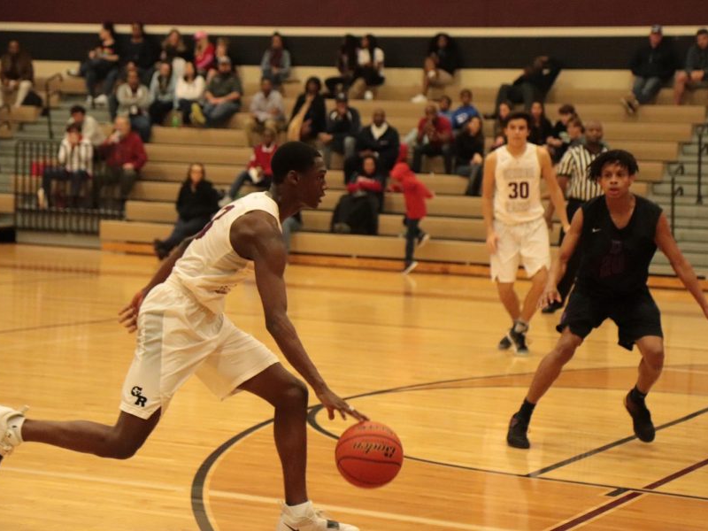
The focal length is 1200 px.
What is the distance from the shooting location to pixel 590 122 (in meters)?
12.4

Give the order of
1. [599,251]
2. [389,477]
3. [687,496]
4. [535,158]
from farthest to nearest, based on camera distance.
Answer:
[535,158]
[599,251]
[687,496]
[389,477]

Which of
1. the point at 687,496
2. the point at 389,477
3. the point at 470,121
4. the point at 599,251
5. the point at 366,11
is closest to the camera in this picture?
the point at 389,477

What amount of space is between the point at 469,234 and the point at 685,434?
10.8 m

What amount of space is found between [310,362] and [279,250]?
18.8 inches

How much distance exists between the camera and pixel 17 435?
5.02 metres

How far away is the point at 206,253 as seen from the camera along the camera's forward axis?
4.96m

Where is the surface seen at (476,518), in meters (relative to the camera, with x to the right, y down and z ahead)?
(0.55, 1.13, 5.35)

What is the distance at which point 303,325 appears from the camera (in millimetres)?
11768

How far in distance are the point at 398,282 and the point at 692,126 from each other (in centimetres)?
579

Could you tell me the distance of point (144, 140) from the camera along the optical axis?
21.9 meters

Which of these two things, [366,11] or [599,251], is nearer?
[599,251]

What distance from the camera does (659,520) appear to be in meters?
5.33

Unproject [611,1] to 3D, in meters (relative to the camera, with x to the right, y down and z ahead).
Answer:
(4.49, -4.60, 20.85)

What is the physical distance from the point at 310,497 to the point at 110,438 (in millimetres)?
1194

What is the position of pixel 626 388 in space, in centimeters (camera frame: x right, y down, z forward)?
(201, 91, 883)

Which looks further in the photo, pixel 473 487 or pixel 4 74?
pixel 4 74

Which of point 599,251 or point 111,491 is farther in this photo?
point 599,251

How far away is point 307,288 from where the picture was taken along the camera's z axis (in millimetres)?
15159

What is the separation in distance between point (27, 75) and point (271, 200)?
20.3m

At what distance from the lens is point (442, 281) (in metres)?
16.5

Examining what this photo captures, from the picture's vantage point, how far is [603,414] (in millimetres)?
7894

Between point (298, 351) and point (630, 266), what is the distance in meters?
2.87
